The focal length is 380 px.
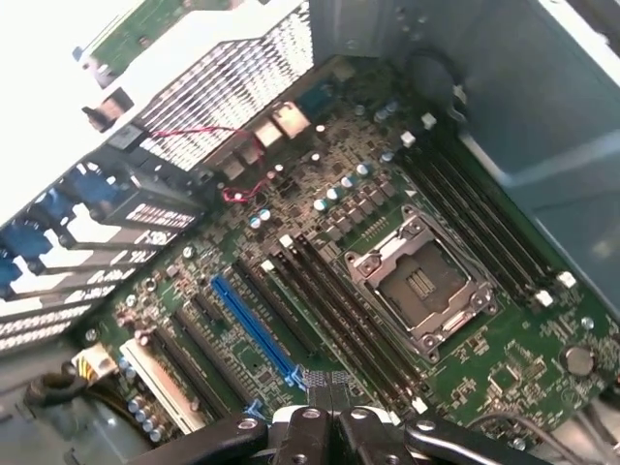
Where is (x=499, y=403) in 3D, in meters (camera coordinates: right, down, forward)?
(0.139, 0.122, 0.277)

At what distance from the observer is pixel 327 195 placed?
0.283 metres

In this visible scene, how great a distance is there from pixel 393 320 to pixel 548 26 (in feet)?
0.651

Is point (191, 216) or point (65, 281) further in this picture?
point (191, 216)

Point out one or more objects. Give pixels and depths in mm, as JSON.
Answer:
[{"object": "motherboard", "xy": [320, 193], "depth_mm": 292}, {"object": "empty processor socket", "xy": [418, 285], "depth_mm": 285}]

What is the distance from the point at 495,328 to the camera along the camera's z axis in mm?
280

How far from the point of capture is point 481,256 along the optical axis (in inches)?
10.98

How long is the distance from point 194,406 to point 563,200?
0.941 feet

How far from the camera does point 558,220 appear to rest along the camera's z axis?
0.252 meters

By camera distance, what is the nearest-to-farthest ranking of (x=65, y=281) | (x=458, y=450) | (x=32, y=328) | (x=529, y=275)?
(x=458, y=450) < (x=65, y=281) < (x=32, y=328) < (x=529, y=275)

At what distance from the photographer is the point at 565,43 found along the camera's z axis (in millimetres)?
147

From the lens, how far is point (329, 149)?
293mm

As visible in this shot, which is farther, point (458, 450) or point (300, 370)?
point (300, 370)

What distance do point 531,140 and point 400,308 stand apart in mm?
139

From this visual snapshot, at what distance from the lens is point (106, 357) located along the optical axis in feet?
0.948

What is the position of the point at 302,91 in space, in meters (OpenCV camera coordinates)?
(-0.005, -0.106, 0.276)

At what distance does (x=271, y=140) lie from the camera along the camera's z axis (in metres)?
0.267

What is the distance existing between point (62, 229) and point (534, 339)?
1.024ft
